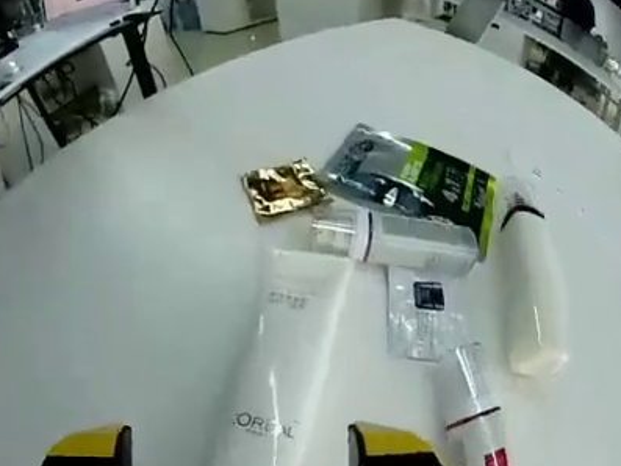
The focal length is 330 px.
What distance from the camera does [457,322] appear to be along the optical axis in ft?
0.670

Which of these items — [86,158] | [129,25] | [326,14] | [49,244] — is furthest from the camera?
[326,14]

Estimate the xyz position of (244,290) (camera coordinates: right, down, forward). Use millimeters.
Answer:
(-44, 38, 216)

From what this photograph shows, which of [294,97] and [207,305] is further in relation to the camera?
[294,97]

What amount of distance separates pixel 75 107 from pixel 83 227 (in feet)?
6.983

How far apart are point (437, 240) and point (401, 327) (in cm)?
6.4

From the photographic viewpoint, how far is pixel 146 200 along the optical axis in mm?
272

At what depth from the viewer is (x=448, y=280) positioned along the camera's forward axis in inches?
8.85

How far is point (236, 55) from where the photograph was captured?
8.343 ft

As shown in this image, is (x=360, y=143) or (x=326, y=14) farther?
(x=326, y=14)

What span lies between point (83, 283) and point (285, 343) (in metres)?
0.169

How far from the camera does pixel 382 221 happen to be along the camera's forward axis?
223 mm

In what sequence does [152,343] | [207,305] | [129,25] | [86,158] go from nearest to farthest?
1. [152,343]
2. [207,305]
3. [86,158]
4. [129,25]

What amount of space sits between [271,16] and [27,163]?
10.477 feet

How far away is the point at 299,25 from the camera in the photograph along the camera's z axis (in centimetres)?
242.6

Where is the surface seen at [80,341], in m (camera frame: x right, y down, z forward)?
(-0.158, 0.073, 0.180)

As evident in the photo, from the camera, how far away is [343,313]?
209mm

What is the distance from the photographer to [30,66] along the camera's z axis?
28.2 centimetres

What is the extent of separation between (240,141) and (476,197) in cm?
24.1

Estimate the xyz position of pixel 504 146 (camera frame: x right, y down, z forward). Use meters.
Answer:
(0.253, -0.118, 0.364)

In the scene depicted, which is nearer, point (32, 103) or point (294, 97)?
point (294, 97)

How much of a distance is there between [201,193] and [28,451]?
0.252m

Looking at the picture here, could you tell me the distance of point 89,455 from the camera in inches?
2.36
